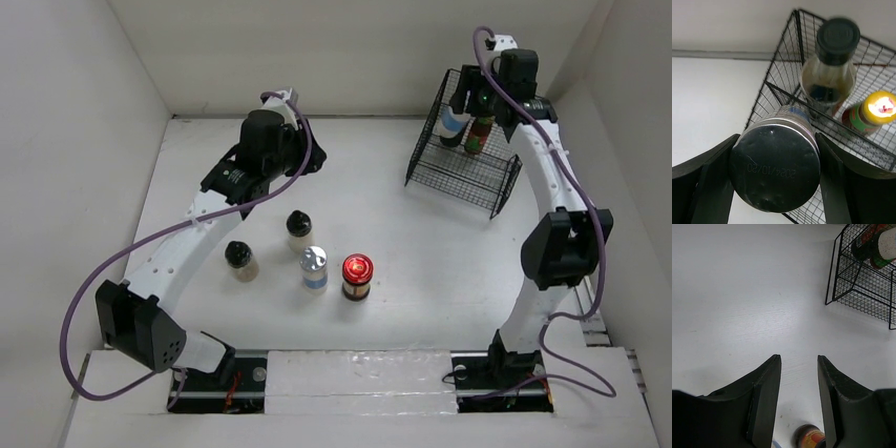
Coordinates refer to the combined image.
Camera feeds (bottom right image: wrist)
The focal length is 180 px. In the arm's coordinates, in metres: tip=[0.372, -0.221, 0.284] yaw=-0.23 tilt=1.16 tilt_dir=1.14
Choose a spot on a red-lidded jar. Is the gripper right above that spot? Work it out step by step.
Red-lidded jar: at (809, 436)
Going straight down, the gripper lands at: (751, 372)
Offset right in the image: about 0.112 m
Offset up in the image: about -0.124 m
Image right, in the arm's axes = (cos(yaw), sin(yaw)) = (cos(-0.23), sin(-0.23)) = (0.974, -0.228)
Image up, in the arm's axes = (-sin(yaw), cos(yaw)) = (0.228, 0.974)
Move = offset right * image right + offset up * image up = 0.112 * (0.974, -0.228) + (-0.124) * (0.228, 0.974) = (0.081, -0.146) m
Target = tip + move = (0.372, -0.221) + (0.081, -0.146) = (0.453, -0.367) m
Distance to move = sqrt(0.081^2 + (-0.146)^2) = 0.167 m
Lined up (within 0.02 m)? 0.167 >= 0.02, so no
